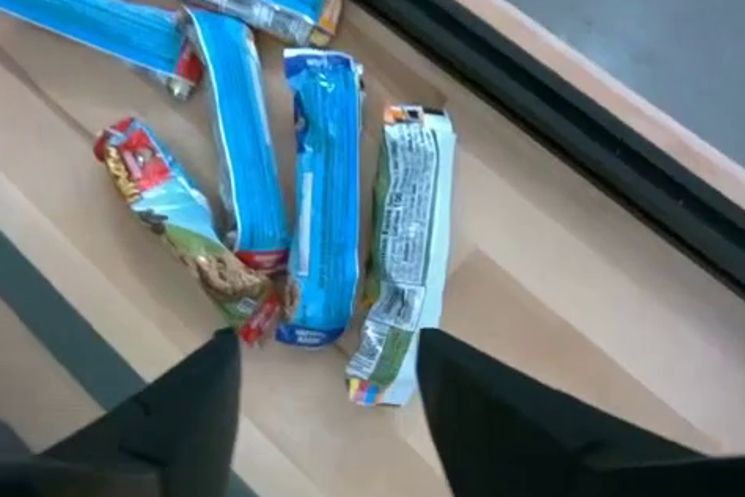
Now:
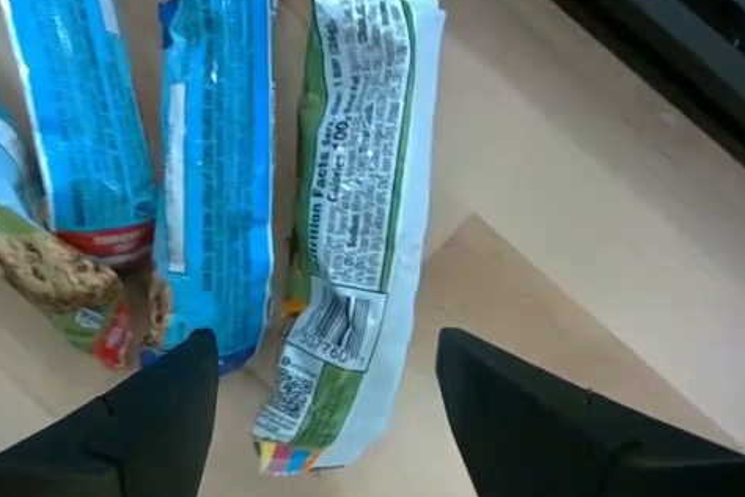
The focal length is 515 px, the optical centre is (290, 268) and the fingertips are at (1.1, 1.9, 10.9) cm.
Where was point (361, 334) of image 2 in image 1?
[411, 309]
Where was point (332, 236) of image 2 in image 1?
[393, 255]
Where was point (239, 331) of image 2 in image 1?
[337, 313]
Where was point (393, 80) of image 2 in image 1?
[427, 171]
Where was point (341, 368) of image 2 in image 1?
[400, 329]
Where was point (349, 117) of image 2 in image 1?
[403, 190]
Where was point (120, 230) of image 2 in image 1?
[269, 252]
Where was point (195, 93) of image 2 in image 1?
[318, 178]
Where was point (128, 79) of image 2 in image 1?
[275, 169]
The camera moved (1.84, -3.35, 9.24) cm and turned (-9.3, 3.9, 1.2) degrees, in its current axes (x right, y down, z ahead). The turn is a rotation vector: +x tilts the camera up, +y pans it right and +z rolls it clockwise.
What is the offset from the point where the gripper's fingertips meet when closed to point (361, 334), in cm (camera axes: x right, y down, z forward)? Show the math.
Same point in image 1: (411, 309)
Lens distortion: small
Corrected for the turn = (411, 309) rotated by (9.3, -3.9, -1.2) degrees = (374, 223)
Disparity in y = 223 − 334 = -111 px
Pixels from centre = 223 − 268 = -45 px
Depth = (focal length × move down − pixels from centre × move ahead) / disparity = (515 × (-3.35) − (-45) × 9.24) / (-111) = (-1725.25 − (-415.8)) / (-111) = -1309.45 / (-111) = 11.8 cm
Right of the camera = (x − centre x) × depth / focal length = (361 − 290) × 11.8 / 515 = 1.6 cm
Down from the camera = (y − centre y) × depth / focal length = (334 − 268) × 11.8 / 515 = 1.5 cm
From the fingertips = (right, down, depth) − fingertips = (1.6, 1.5, 11.8) − (1.1, 1.9, 10.9) = (0.5, -0.4, 0.9) cm
Between the fingers? maybe
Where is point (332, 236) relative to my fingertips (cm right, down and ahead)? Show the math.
Same point in image 1: (393, 255)
Lens distortion: small
Corrected for the turn = (393, 255) rotated by (9.3, -3.9, -1.2) degrees = (357, 169)
Disparity in y = 169 − 236 = -67 px
Pixels from centre = 169 − 268 = -99 px
Depth = (focal length × move down − pixels from centre × move ahead) / disparity = (515 × (-3.35) − (-99) × 9.24) / (-67) = (-1725.25 − (-914.76)) / (-67) = -810.49 / (-67) = 12.1 cm
Right of the camera = (x − centre x) × depth / focal length = (332 − 290) × 12.1 / 515 = 1.0 cm
Down from the camera = (y − centre y) × depth / focal length = (236 − 268) × 12.1 / 515 = -0.8 cm
From the fingertips = (right, down, depth) − fingertips = (1.0, -0.8, 12.1) − (1.1, 1.9, 10.9) = (-0.1, -2.7, 1.2) cm
Between the fingers? no
